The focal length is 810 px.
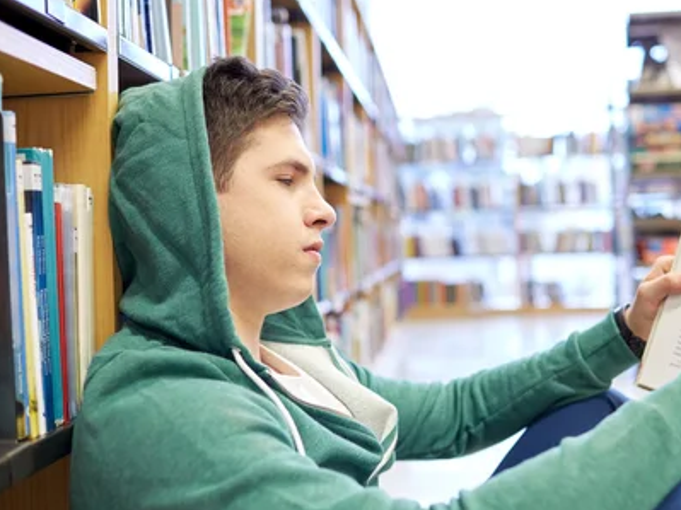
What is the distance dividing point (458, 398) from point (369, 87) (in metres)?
3.42

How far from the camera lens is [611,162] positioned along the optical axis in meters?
6.05

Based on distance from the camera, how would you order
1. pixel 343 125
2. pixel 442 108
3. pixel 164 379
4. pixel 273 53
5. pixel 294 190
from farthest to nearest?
pixel 442 108 → pixel 343 125 → pixel 273 53 → pixel 294 190 → pixel 164 379

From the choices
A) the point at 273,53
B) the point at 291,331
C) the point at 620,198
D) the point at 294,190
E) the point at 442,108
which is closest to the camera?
the point at 294,190

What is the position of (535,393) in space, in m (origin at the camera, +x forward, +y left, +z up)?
(1.13, -0.28, -0.20)

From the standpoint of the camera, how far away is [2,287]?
73cm

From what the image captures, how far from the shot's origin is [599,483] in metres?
0.61

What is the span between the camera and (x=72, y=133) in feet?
3.10

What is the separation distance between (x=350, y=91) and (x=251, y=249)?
8.70 feet

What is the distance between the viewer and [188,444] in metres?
0.66

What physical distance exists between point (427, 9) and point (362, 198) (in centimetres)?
407

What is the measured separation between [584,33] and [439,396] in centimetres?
642

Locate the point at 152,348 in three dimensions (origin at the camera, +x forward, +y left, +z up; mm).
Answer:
(820, 186, -94)

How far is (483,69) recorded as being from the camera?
23.5ft

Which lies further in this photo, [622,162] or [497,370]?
[622,162]

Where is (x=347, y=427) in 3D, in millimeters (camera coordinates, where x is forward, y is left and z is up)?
(947, -8, -202)

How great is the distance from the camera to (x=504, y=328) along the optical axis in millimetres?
5782

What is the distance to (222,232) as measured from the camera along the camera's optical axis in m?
0.90

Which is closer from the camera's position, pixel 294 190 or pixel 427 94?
pixel 294 190

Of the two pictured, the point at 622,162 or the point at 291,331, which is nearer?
the point at 291,331

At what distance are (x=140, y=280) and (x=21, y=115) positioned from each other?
9.5 inches

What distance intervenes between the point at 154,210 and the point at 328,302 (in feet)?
5.33

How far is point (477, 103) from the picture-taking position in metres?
7.17
